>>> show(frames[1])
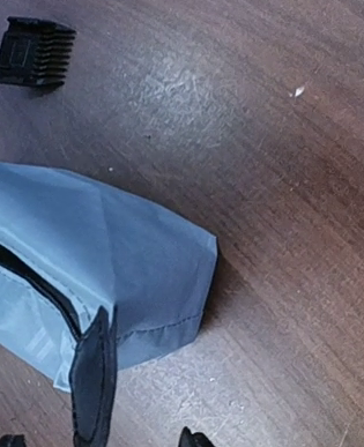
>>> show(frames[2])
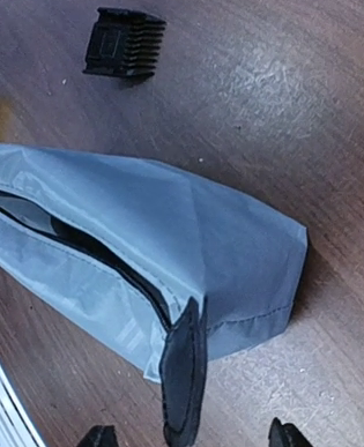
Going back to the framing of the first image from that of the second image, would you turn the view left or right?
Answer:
right
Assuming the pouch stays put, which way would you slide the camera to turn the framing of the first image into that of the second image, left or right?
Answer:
left
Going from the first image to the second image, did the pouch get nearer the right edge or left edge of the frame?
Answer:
right edge
